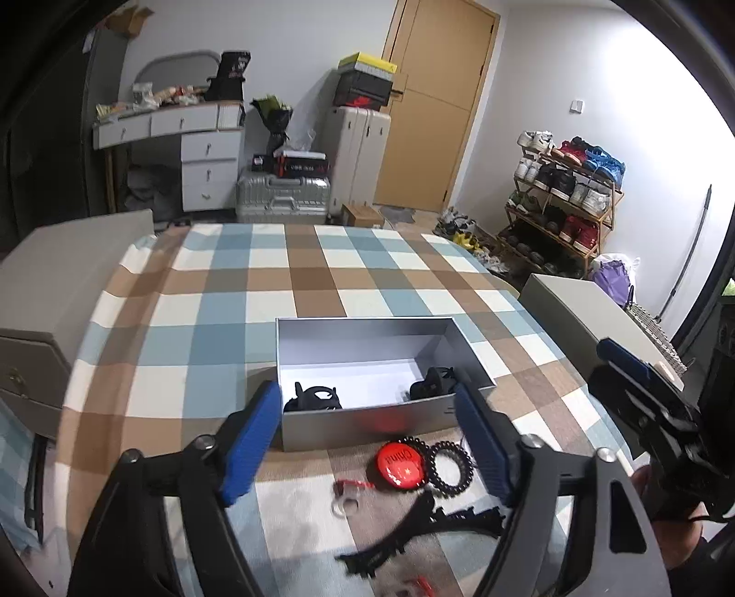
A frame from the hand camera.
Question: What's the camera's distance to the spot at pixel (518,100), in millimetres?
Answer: Approx. 1479 mm

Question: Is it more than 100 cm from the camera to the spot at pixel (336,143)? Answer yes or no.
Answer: Yes

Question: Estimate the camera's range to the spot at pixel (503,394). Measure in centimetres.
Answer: Approx. 30.9 cm

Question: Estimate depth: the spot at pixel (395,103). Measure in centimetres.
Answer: Approx. 168.3 cm

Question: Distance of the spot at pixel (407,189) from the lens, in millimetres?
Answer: Approx. 2219 mm

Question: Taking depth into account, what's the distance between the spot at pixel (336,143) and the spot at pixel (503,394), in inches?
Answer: Approx. 60.9 in

